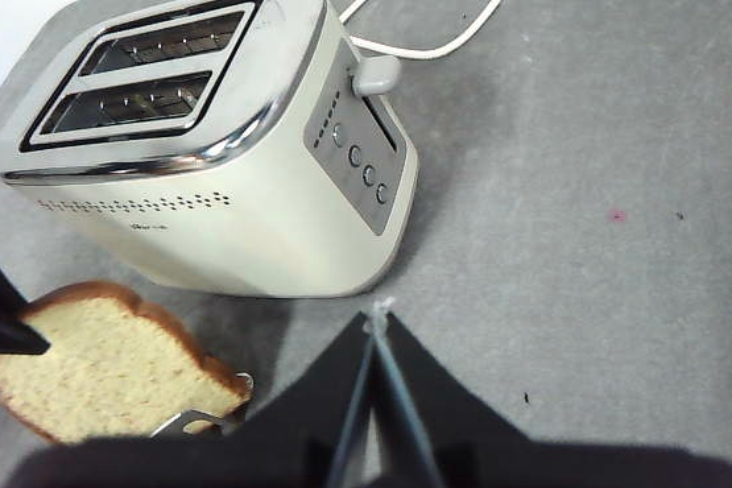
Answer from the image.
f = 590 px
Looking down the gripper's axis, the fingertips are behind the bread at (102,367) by eighteen centimetres.
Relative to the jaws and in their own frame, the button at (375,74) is zero centimetres left, two centimetres up and twenty-six centimetres forward.
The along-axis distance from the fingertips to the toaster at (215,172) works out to twenty centimetres.
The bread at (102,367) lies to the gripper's left.
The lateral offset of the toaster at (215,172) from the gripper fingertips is nine centimetres left.
